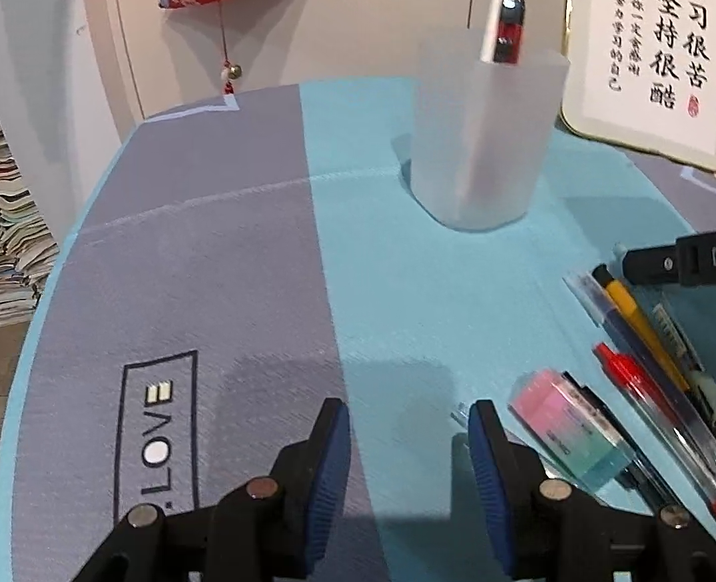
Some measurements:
further back: the surface at x=437, y=509 or the surface at x=200, y=393	The surface at x=200, y=393
3D distance between the surface at x=200, y=393 and the surface at x=426, y=96	167 mm
3D distance between the surface at x=325, y=259 and the surface at x=526, y=197	115 mm
the surface at x=426, y=96 distance from lens	179 mm
lens-to-surface at x=320, y=171 distance	259 mm
